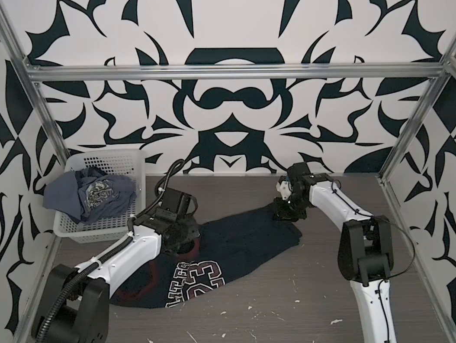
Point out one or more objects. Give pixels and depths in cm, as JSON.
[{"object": "navy tank top red trim", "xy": [185, 272], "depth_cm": 92.2}, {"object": "white plastic laundry basket", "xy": [130, 164], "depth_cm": 120.2}, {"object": "aluminium frame enclosure", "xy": [37, 72], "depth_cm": 94.1}, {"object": "grey blue printed tank top", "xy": [92, 195], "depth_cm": 107.1}]
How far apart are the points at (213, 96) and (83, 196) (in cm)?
51.6
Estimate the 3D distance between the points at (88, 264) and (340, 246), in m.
0.50
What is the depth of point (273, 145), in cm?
118.0
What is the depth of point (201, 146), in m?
1.18
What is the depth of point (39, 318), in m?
0.48
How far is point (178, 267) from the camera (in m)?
0.93
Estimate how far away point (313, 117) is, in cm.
110.1
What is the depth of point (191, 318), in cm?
89.8
